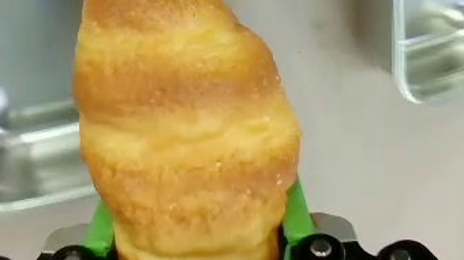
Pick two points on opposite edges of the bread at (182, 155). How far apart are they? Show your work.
Physical span: about 5.1 cm
Edge pixels: (94, 185), (296, 118)
Apparent span = sqrt((296 - 94)^2 + (185 - 118)^2) = 213 px
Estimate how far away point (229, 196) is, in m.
0.106
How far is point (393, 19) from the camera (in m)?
0.239
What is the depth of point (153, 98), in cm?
10.5
